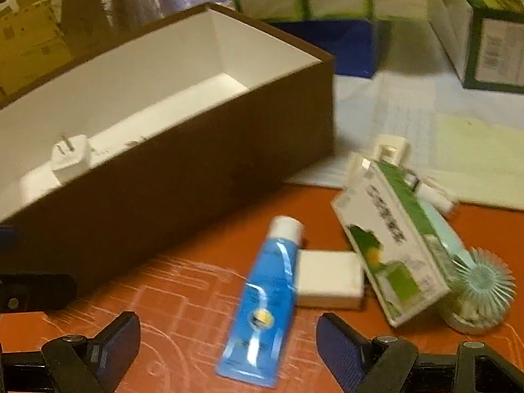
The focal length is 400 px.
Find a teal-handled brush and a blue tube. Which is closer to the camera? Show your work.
Teal-handled brush: at (478, 306), depth ≈ 24.3 cm
Blue tube: at (266, 306), depth ≈ 30.0 cm
Compare the depths: 24.3 < 30.0
Answer: teal-handled brush
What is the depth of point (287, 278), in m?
0.304
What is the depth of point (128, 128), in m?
0.506
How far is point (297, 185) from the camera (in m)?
0.392
